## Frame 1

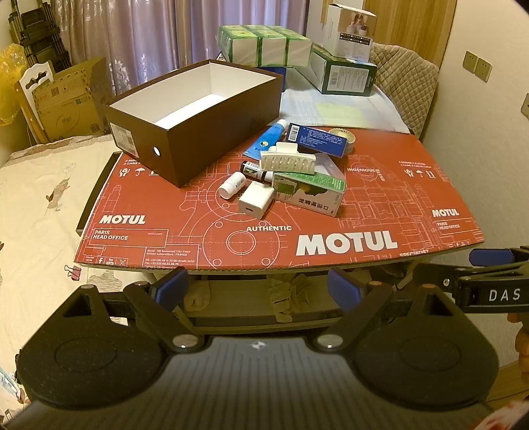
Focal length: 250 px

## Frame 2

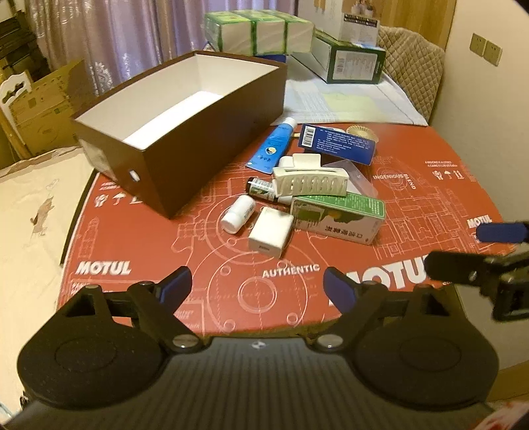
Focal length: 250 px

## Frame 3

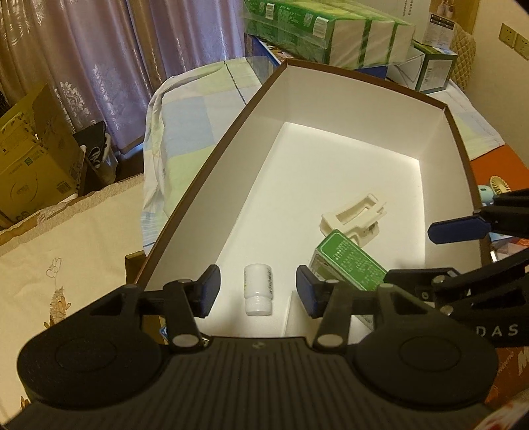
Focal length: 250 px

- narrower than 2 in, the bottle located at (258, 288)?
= Yes.
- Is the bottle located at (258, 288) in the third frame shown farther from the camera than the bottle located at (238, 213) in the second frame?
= No.
